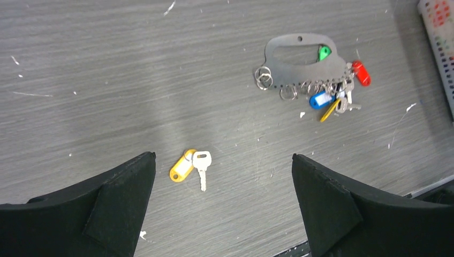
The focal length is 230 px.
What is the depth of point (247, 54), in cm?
33.3
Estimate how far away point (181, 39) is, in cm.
30.7
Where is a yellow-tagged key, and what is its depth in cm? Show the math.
Position in the image: (182, 168)
Opposite edges: (172, 180), (192, 156)
Size in the image = sqrt((192 - 172)^2 + (180 - 156)^2) = 31 px
True size ≈ 4.0 cm
Distance = focal length * true size / size in the image = 230 * 4.0 / 31 = 29.7 cm
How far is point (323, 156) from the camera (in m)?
0.367
